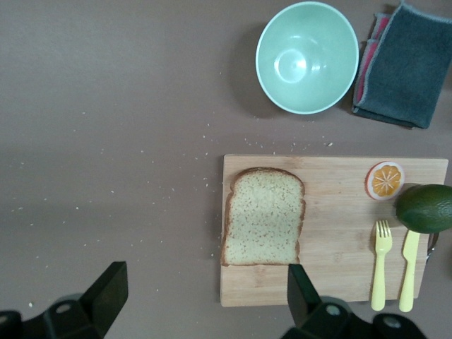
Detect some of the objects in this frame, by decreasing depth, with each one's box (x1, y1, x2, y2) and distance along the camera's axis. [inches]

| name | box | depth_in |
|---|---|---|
| yellow knife | [399, 230, 420, 312] | 16.5 |
| wooden cutting board | [220, 155, 448, 307] | 16.1 |
| yellow fork | [371, 220, 393, 311] | 15.8 |
| orange slice | [366, 161, 405, 201] | 15.3 |
| bread slice | [221, 167, 305, 266] | 14.6 |
| dark teal cloth | [353, 3, 452, 129] | 14.1 |
| mint green bowl | [256, 1, 359, 114] | 13.5 |

